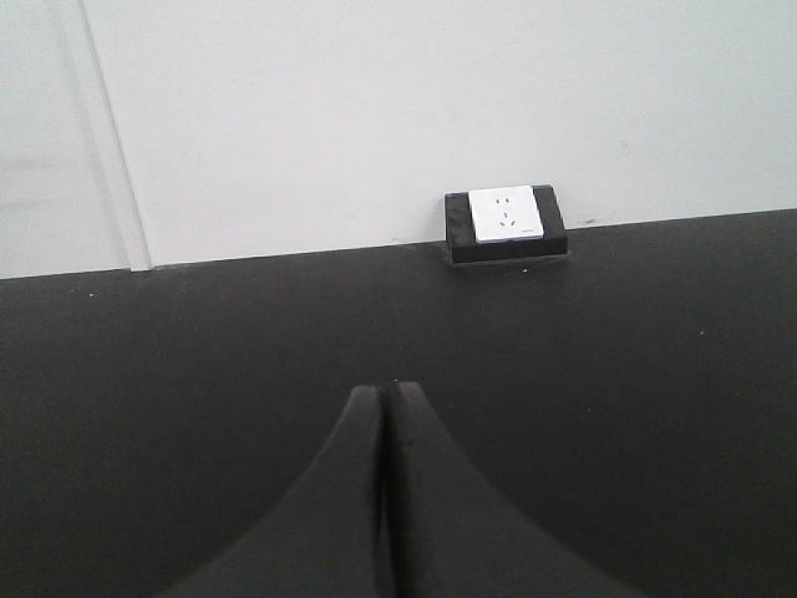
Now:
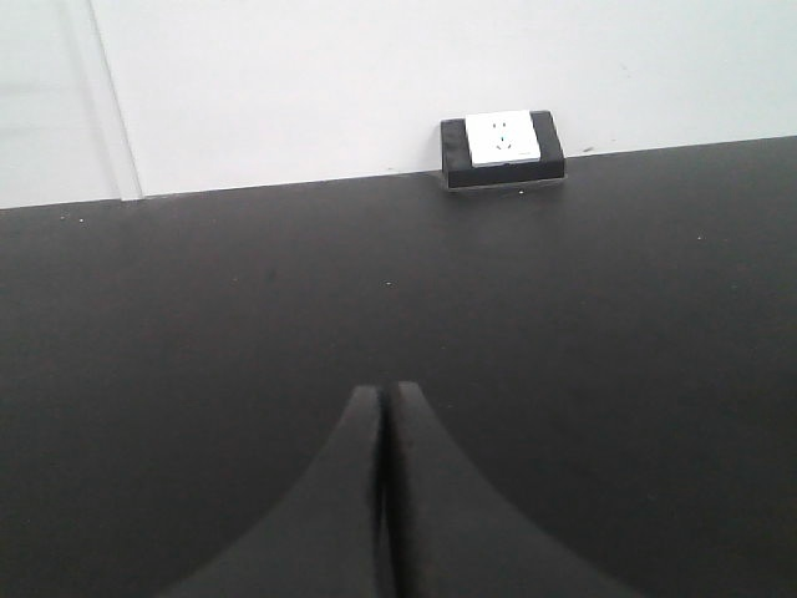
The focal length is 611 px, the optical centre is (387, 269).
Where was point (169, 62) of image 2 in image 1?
[181, 140]
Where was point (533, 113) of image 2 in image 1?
[535, 188]
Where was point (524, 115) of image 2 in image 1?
[527, 190]
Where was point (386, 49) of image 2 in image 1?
[392, 126]
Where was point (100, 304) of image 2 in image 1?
[109, 397]
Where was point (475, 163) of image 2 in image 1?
[478, 240]
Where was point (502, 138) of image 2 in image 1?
[505, 215]
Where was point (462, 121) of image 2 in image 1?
[466, 195]
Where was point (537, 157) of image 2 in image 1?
[539, 234]
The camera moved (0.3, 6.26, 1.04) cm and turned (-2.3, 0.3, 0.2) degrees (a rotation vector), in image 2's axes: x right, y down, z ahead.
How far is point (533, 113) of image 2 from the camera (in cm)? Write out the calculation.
In image 1: (535, 188)
Lens distortion: small
Corrected for the turn = (535, 188) rotated by (2.3, -0.3, -0.2) degrees = (532, 162)
Shift in y = 162 - 113 = 49 px
Pixels from centre = 162 - 269 = -107 px
Depth = (focal length * move down - pixels from centre * move ahead) / shift = (611 * 6.26 - (-107) * 1.04) / 49 = (3824.86 - (-111.28)) / 49 = 3936.14 / 49 = 80.3 cm
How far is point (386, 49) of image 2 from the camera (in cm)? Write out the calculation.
In image 1: (392, 126)
Lens distortion: small
Corrected for the turn = (392, 126) rotated by (2.3, -0.3, -0.2) degrees = (388, 100)
Shift in y = 100 - 49 = 51 px
Pixels from centre = 100 - 269 = -169 px
Depth = (focal length * move down - pixels from centre * move ahead) / shift = (611 * 6.26 - (-169) * 1.04) / 51 = (3824.86 - (-175.76)) / 51 = 4000.62 / 51 = 78.4 cm
